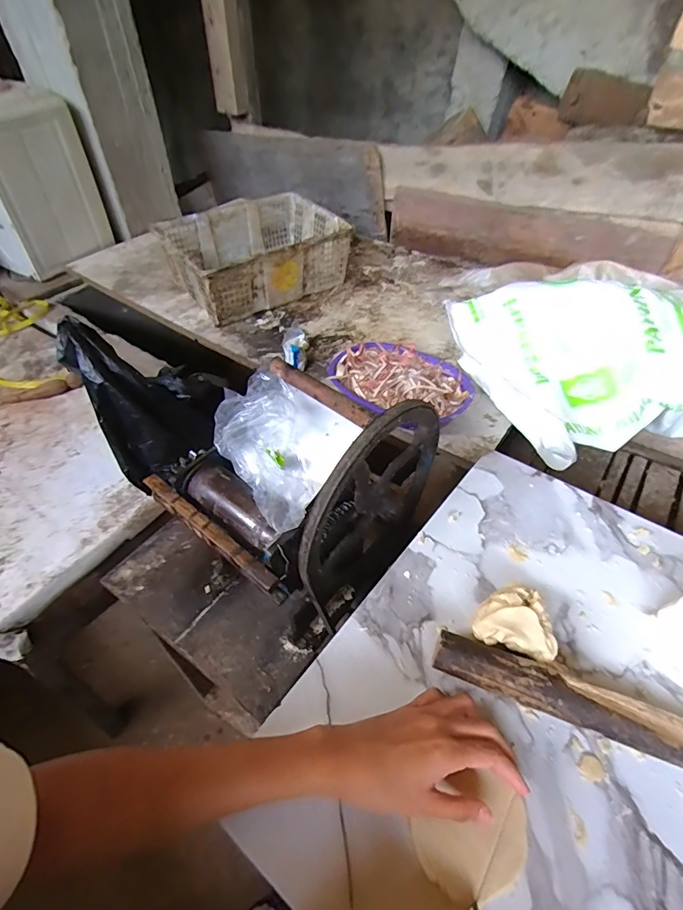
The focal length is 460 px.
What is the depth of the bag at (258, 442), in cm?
56.1
